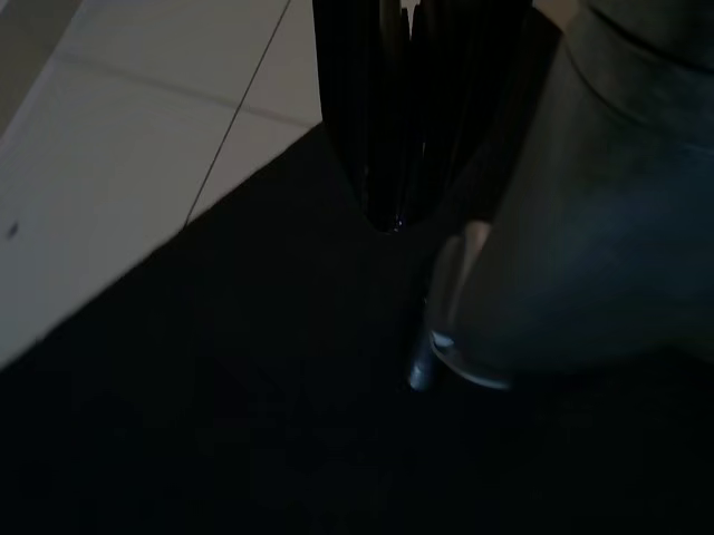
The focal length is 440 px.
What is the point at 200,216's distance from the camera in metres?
0.591

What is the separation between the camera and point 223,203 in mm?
595

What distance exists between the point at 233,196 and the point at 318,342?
235mm

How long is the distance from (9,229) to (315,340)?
0.469m

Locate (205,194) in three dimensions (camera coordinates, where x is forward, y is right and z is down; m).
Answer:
(0.612, -0.210, -0.112)

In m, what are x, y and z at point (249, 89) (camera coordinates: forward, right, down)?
(0.669, -0.164, -0.282)

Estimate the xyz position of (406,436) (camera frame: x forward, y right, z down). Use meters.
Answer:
(0.479, 0.053, 0.175)

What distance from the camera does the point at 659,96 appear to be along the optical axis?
12.0 centimetres

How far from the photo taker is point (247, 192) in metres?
0.599

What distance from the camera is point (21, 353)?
54.6cm

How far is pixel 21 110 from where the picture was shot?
27.19 inches

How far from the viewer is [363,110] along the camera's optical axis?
7.7 centimetres

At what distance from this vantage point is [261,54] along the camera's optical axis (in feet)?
2.262

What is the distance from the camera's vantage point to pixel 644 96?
12.2 cm
